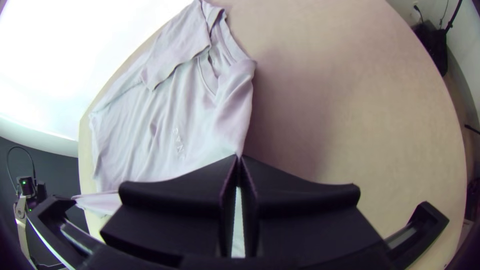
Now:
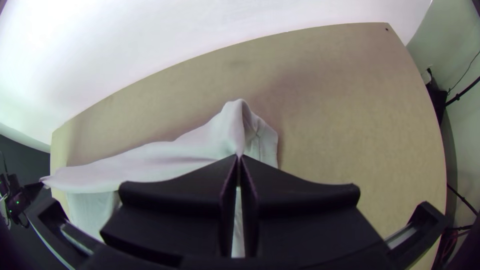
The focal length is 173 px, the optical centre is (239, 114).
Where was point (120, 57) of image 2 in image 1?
[135, 24]
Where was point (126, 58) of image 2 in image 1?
[139, 24]
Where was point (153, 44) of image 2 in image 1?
[156, 9]
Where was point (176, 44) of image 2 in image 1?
[170, 6]
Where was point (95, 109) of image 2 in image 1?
[118, 71]
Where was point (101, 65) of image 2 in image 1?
[122, 33]
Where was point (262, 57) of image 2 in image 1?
out of view
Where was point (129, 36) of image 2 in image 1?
[140, 7]
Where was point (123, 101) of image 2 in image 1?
[139, 52]
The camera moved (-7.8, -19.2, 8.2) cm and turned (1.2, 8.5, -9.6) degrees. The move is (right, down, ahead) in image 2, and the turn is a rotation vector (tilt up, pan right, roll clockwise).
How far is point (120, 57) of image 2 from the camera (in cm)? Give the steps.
Same point in image 1: (135, 24)
Lens distortion: too large to triangulate
Depth: about 25.4 cm
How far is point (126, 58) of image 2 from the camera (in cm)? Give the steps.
Same point in image 1: (139, 24)
Lens distortion: too large to triangulate
Depth: about 26.2 cm
